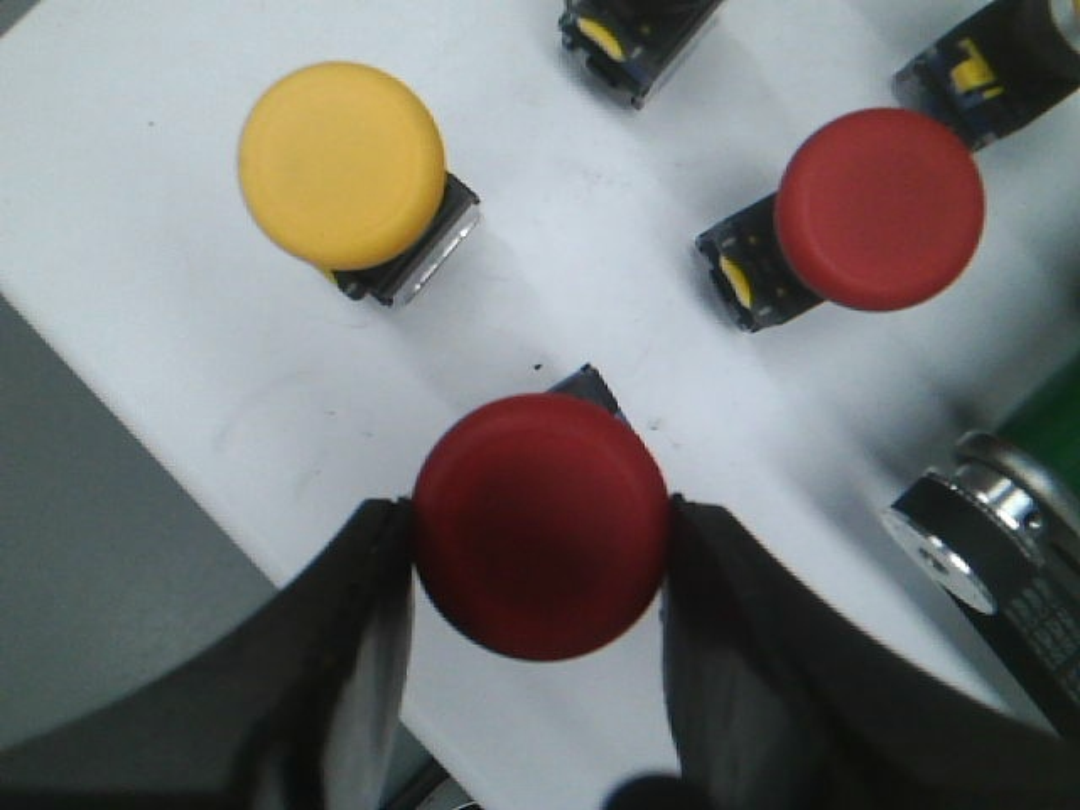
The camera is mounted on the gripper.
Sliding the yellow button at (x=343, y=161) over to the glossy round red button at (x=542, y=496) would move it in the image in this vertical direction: down.
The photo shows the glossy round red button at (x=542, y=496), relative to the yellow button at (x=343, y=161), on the right.
